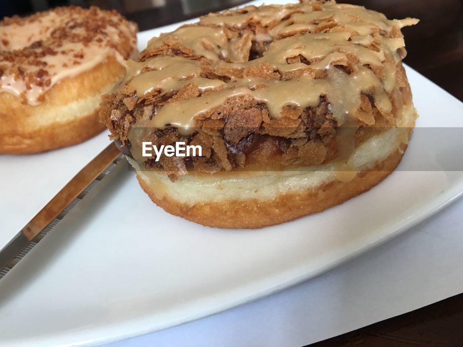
1. Let's figure out how wide the donut near (267, 111) is.
A. 4 inches
B. 10 inches
C. 7 inches
D. 5 inches
A.
2. Give me the depth of the donut near (267, 111).
A. 7 inches
B. 4 inches
C. 1 inch
D. 2 inches
A.
